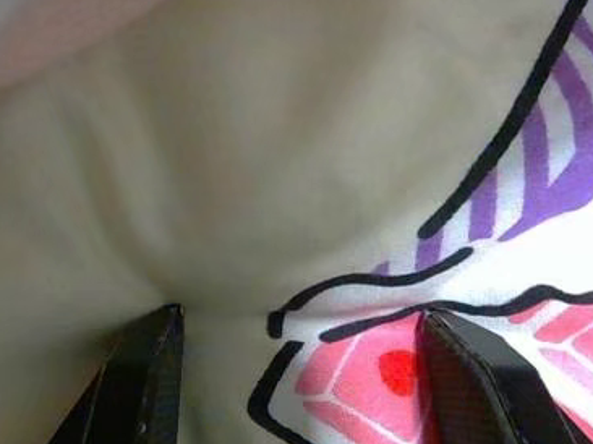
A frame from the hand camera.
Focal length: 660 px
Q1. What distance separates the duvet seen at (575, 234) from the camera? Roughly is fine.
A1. approx. 11 cm

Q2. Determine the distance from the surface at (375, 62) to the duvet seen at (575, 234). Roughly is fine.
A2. approx. 5 cm

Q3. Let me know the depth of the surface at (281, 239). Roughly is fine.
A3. approx. 10 cm

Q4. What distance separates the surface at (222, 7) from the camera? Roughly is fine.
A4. approx. 9 cm

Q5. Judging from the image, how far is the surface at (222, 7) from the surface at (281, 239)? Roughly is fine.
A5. approx. 3 cm

